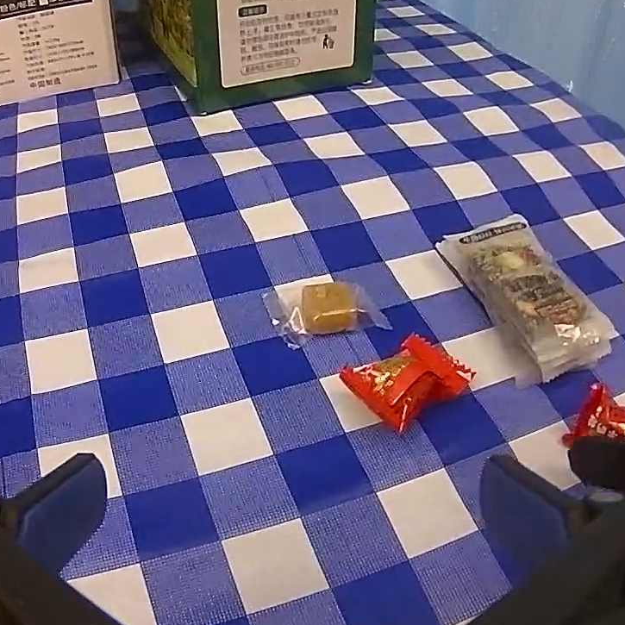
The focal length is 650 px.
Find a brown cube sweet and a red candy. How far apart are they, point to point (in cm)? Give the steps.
Brown cube sweet: pixel (328, 303), depth: about 26.7 cm
Red candy: pixel (601, 415), depth: about 21.8 cm
Difference across the image: about 10.9 cm
Depth difference = 26.7 - 21.8 = 4.9 cm
Straight-line distance = sqrt(difference across the image^2 + depth difference^2) = sqrt(10.9^2 + 4.9^2) = 12.0 cm
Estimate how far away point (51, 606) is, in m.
0.065
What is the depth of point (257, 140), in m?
0.371
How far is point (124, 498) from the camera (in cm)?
21.1
